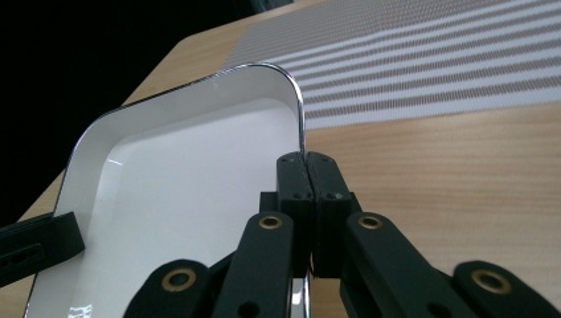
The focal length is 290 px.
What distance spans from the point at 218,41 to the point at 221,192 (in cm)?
42.5

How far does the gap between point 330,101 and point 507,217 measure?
16.5 centimetres

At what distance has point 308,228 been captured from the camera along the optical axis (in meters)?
0.078

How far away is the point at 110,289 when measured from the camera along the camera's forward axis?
6.17 inches

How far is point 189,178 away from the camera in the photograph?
0.174m

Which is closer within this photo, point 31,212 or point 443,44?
point 443,44

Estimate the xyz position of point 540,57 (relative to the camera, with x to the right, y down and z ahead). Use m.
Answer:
(0.194, -0.075, 0.213)

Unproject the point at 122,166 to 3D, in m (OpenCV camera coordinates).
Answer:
(-0.109, 0.005, 0.198)

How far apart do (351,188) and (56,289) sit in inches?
7.34

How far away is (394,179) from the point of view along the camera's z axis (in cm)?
19.0

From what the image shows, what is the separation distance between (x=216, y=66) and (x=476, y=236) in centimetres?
39.3

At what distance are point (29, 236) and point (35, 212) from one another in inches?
10.73

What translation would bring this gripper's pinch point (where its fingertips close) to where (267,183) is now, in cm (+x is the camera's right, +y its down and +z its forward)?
(-1.5, 0.6, 3.5)

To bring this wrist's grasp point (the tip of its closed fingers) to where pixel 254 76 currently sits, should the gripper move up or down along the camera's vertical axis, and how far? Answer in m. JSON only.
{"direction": "up", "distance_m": 0.053}

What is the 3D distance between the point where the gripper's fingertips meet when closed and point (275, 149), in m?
0.049

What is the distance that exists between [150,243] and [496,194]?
0.649 feet

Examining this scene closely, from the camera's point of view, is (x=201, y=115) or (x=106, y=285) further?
(x=201, y=115)

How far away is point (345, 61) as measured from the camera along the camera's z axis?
0.309 m

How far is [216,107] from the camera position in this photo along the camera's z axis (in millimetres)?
185

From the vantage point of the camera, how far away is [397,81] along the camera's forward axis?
255 millimetres

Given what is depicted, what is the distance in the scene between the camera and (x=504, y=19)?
0.259m

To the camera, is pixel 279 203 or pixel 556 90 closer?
pixel 279 203

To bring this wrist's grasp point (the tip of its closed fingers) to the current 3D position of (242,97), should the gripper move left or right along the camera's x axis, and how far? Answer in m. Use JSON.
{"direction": "left", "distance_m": 0.031}

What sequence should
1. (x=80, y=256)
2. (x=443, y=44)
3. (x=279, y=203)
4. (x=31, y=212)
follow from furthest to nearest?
(x=31, y=212) → (x=443, y=44) → (x=80, y=256) → (x=279, y=203)

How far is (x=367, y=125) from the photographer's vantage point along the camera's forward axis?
0.766ft

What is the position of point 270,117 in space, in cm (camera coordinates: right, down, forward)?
(-0.5, -2.4, 16.8)

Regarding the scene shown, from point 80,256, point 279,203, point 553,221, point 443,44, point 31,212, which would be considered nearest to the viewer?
point 279,203
